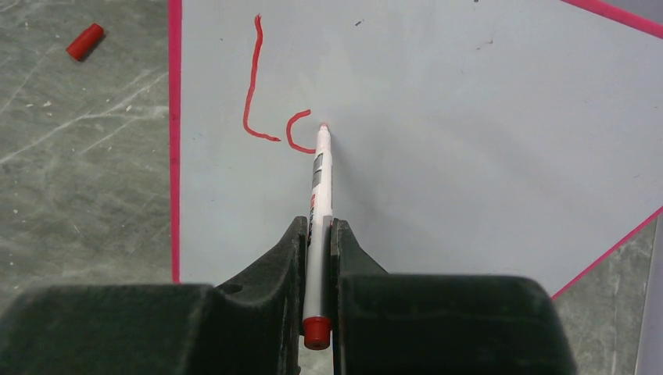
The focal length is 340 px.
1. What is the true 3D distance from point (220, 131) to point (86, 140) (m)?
0.209
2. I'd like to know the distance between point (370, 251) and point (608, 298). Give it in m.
0.433
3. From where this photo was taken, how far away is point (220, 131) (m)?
0.203
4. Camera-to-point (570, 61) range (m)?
0.200
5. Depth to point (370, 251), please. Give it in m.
0.298
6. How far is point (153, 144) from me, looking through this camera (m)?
0.340
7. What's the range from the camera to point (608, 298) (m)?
0.495
